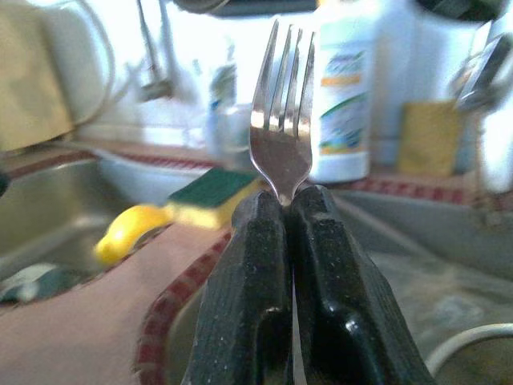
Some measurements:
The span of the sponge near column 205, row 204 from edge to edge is 4 inches.
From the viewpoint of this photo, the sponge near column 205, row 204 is 13 inches away.
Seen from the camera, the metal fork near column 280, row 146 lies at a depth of 5 inches.
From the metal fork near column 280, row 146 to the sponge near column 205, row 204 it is 9 inches.
